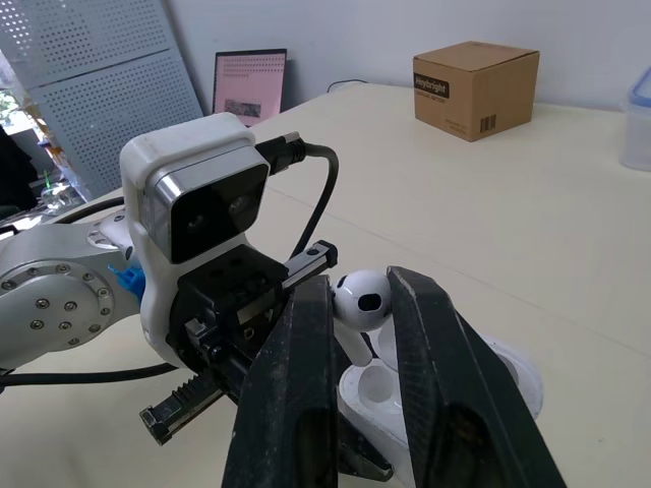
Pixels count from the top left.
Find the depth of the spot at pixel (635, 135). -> Approximately 43.0 centimetres
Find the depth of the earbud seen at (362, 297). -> Approximately 9.6 centimetres
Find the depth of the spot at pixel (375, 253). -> Approximately 40.6 centimetres
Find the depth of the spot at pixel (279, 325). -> Approximately 7.7 centimetres
